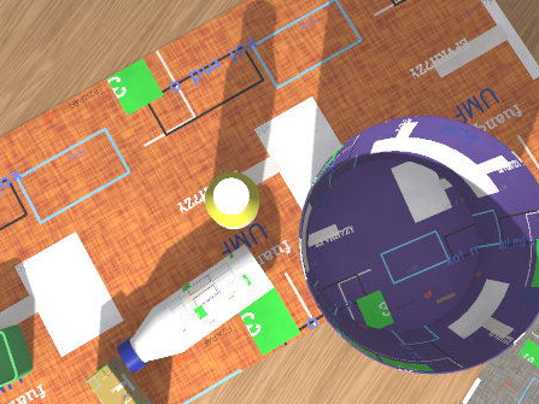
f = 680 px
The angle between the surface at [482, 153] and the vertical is 6°.
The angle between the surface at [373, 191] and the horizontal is 0°.
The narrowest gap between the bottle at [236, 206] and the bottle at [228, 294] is 1.6 cm.
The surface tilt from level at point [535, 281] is 86°.
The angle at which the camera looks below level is 86°.
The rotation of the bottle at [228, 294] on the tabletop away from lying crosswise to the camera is 35°.
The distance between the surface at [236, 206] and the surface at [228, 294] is 10.0 cm.
